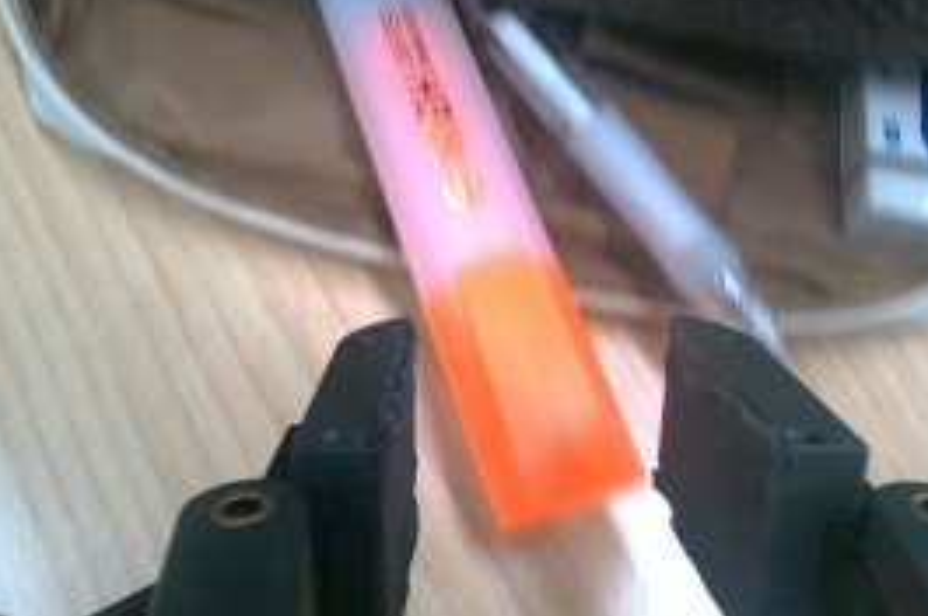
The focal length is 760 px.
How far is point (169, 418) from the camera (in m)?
0.139
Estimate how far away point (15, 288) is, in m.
0.148
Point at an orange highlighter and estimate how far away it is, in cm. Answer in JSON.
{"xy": [506, 334], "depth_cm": 12.6}
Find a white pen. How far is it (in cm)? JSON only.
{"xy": [625, 159], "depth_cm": 14.0}
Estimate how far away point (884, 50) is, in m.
0.139
